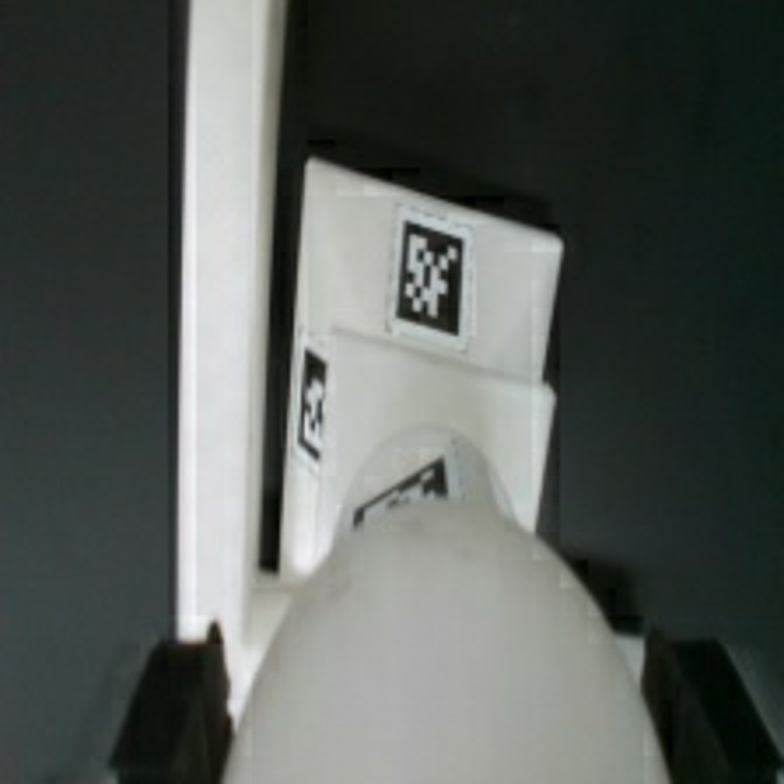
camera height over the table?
18.8 centimetres

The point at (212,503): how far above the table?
2.8 centimetres

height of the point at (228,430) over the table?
2.8 centimetres

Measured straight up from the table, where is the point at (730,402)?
0.0 centimetres

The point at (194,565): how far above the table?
2.8 centimetres

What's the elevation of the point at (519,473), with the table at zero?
6.3 centimetres

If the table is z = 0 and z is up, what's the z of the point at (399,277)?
1.8 centimetres

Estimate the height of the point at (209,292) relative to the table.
3.0 centimetres

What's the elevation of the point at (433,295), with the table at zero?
1.9 centimetres

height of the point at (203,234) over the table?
3.0 centimetres

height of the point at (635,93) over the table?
0.0 centimetres

